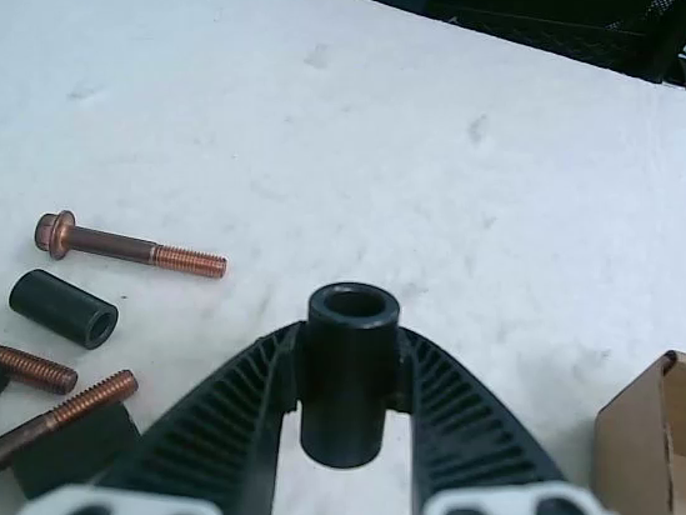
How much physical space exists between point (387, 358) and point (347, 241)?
16.5cm

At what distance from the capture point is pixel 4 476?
0.192 meters

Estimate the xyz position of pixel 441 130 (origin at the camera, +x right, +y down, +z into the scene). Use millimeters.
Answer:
(64, -82, 363)

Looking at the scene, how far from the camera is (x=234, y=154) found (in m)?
0.317

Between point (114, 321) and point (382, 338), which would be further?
point (114, 321)

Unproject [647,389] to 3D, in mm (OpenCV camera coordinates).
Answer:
(108, 47, 197)

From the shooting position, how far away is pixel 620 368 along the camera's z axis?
10.36 inches

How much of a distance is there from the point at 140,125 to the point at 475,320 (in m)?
0.212

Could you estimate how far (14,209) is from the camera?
0.266 m

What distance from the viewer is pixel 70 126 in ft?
1.018

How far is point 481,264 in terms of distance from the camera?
291 millimetres

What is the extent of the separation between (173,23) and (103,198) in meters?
0.182

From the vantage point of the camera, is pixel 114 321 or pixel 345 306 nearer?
pixel 345 306

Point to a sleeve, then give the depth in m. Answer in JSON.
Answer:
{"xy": [351, 389], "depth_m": 0.123}

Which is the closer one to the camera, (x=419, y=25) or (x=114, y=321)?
(x=114, y=321)

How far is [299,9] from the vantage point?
0.440 metres

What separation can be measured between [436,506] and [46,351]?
0.193 meters

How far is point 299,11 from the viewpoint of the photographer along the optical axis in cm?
43.8
